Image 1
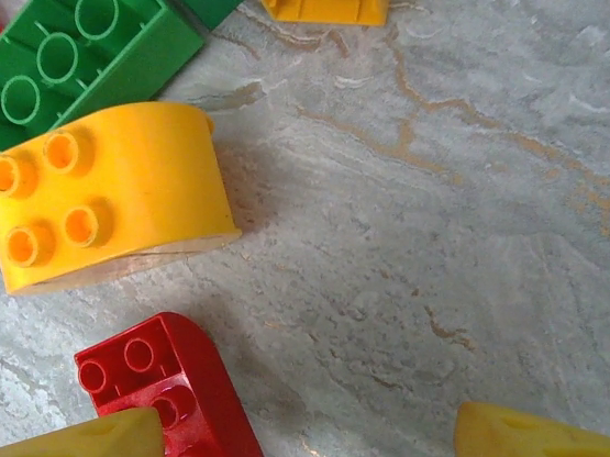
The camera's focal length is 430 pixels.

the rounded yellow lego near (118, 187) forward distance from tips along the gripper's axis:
2.0cm
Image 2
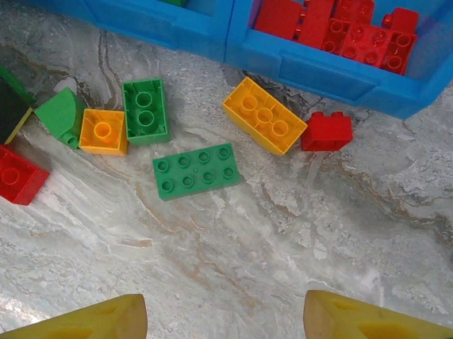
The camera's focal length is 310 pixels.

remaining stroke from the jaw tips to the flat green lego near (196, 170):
15.4cm
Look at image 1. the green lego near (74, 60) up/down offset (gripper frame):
Up 7.3cm
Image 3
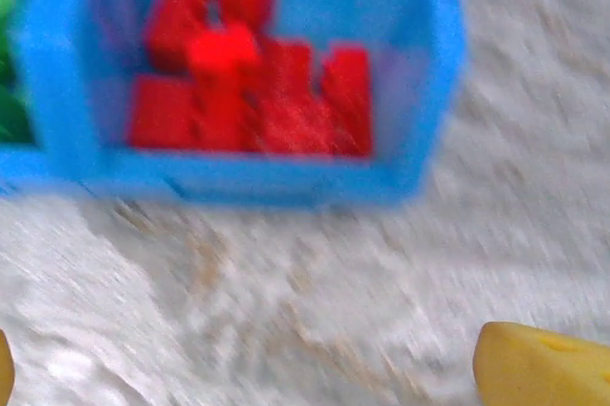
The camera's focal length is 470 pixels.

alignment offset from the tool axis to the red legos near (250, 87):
Right 0.5cm; up 0.6cm
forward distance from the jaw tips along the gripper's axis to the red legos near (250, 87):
17.5cm
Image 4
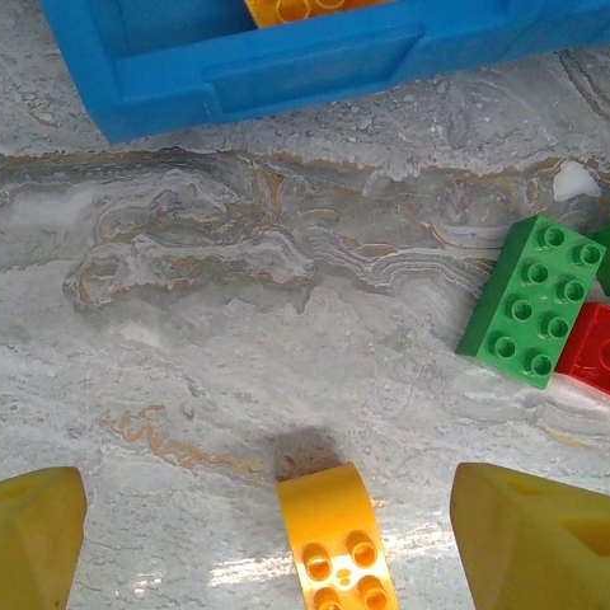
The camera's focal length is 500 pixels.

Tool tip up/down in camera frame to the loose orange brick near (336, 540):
Down
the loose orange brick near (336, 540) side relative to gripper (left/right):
Right
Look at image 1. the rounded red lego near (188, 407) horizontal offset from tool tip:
Left 3.1cm
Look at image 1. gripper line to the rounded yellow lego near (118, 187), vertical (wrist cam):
Up 4.8cm
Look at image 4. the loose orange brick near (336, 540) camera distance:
17.0cm
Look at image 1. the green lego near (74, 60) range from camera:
11.6cm
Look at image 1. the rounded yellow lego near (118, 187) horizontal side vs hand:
Left
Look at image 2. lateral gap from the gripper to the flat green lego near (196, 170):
Left 2.1cm
